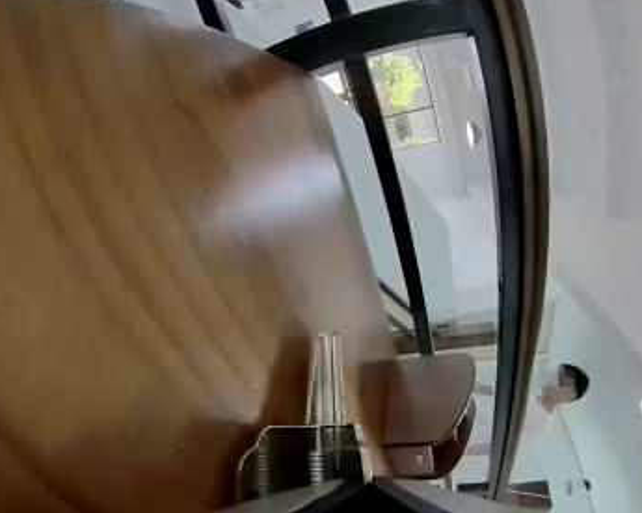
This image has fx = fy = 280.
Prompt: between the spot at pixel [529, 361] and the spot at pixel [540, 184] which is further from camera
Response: spot at pixel [529, 361]

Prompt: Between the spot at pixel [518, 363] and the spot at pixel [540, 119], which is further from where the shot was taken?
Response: spot at pixel [518, 363]

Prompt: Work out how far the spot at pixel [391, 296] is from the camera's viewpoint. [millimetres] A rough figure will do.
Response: 2373

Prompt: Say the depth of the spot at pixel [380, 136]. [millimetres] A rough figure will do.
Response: 442

